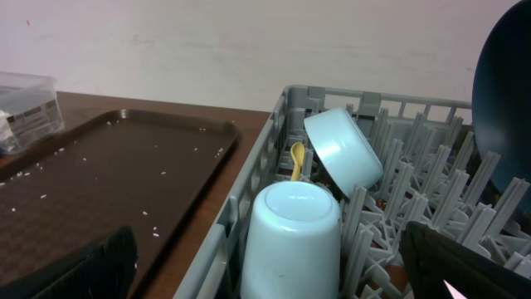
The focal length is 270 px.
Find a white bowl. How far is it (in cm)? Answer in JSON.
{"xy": [343, 149], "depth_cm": 28.5}
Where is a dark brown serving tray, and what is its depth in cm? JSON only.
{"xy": [126, 169], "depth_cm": 41.4}
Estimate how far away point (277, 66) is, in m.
0.57
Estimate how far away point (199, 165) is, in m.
0.43
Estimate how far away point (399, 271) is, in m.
0.27
